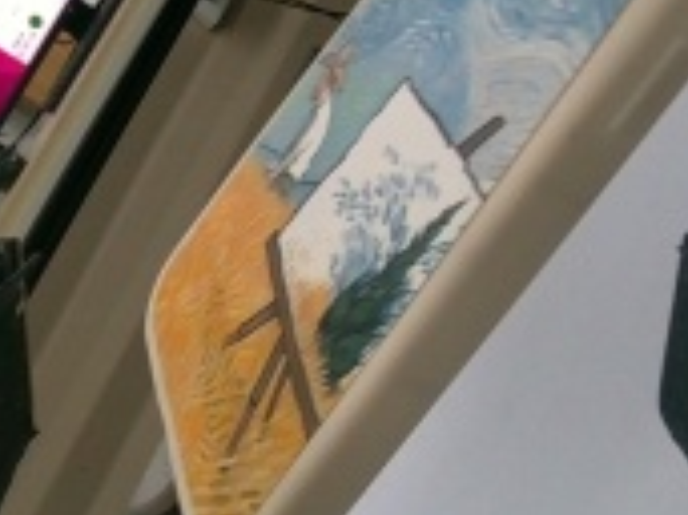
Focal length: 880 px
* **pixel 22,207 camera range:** 52.6 in.
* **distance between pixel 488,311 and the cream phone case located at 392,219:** 0.8 in.
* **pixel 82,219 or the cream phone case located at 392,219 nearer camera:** The cream phone case located at 392,219.
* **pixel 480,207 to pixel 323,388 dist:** 1.4 in.
